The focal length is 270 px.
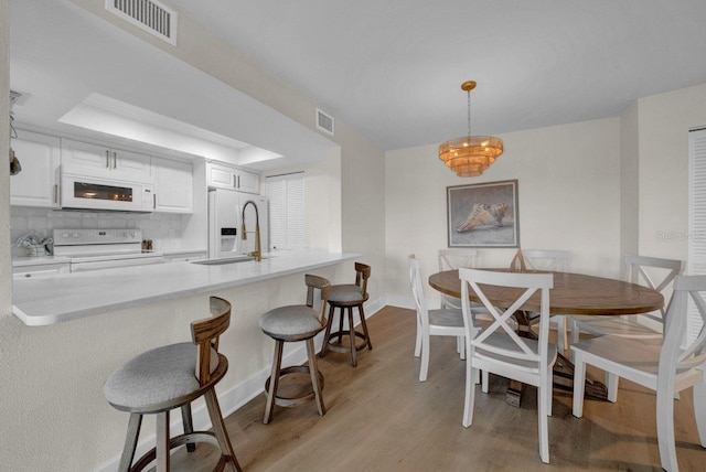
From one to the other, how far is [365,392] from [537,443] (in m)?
1.08

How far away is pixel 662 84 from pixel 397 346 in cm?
342

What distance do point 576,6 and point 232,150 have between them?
3971mm

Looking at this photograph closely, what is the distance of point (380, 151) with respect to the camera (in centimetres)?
426

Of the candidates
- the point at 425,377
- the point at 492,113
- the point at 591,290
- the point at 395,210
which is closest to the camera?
the point at 591,290

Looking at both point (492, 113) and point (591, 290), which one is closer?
point (591, 290)

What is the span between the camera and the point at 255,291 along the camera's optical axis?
2.04m

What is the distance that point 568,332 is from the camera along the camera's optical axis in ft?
9.82

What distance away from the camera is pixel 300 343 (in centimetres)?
248

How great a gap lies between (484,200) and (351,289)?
238 centimetres

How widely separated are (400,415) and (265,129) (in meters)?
2.65

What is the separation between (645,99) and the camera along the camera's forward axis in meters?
2.61

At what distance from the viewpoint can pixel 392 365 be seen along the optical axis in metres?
2.42

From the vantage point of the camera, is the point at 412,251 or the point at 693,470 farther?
the point at 412,251

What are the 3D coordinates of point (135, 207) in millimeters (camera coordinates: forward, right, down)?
(3238, -2625, -339)

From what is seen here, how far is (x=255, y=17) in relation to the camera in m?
1.61

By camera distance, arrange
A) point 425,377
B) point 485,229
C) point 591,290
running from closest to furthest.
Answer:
point 591,290, point 425,377, point 485,229

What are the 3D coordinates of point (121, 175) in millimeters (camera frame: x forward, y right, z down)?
(3193, -2746, -714)

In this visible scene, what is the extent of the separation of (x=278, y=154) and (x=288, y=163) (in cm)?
38

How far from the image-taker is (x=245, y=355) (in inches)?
76.8

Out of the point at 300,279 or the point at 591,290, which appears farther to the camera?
the point at 300,279

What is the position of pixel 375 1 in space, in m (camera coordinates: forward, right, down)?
(1.51, 0.13, -1.32)

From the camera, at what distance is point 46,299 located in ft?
3.44
